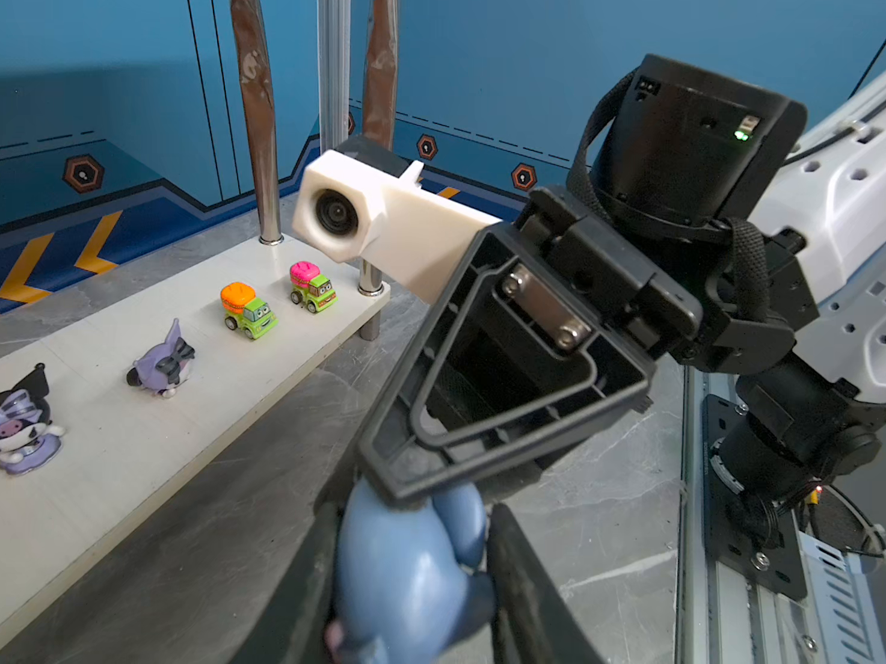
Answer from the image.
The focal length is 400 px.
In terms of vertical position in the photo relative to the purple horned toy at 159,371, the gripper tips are further down.
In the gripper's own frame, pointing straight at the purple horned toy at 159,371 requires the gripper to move down.
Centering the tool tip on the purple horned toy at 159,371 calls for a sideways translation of 19 cm left.
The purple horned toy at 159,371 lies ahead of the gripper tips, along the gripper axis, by 18 cm.
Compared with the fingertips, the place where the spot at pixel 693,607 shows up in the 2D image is lower.
